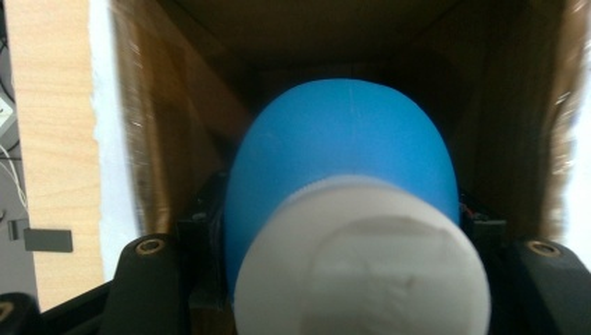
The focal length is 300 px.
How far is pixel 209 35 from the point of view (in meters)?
0.099

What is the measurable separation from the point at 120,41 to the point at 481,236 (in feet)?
0.306

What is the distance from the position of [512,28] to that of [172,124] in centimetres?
9.2

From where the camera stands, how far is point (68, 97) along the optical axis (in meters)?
0.255

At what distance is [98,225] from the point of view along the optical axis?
0.268 metres

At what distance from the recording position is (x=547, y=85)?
0.067 meters

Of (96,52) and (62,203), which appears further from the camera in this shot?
(62,203)

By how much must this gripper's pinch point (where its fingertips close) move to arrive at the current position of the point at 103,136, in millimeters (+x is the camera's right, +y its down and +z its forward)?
(-164, -33, 128)

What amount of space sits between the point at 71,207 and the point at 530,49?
12.91 inches

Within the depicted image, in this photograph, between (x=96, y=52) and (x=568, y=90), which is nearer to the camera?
(x=568, y=90)

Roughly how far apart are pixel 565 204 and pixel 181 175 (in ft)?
0.293

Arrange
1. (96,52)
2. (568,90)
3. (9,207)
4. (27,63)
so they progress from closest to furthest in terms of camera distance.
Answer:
(568,90), (96,52), (27,63), (9,207)

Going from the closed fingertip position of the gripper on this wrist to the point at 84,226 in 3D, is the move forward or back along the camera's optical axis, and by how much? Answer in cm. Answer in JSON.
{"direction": "forward", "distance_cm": 15.5}

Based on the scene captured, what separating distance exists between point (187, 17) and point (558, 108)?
3.78 inches

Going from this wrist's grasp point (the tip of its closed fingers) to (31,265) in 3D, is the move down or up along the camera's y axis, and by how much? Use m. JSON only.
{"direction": "down", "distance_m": 0.086}

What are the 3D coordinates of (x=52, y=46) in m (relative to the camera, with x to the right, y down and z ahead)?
(-0.203, -0.101, 0.250)

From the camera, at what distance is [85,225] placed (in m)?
0.268

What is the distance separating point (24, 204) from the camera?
28.0 cm

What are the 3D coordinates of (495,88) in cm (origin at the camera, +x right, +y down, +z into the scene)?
(4.9, -1.9, 7.4)

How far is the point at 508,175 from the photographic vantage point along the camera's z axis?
68mm

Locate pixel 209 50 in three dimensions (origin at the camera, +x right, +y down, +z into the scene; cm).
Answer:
(-2.9, -3.9, 10.0)

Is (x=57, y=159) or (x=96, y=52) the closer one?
(x=96, y=52)

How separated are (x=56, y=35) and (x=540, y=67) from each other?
1.061 ft

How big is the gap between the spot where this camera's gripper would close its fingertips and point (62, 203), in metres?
0.268

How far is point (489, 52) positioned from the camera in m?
0.076

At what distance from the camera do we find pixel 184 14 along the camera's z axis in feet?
0.300

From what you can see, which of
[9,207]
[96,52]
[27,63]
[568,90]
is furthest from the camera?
[9,207]
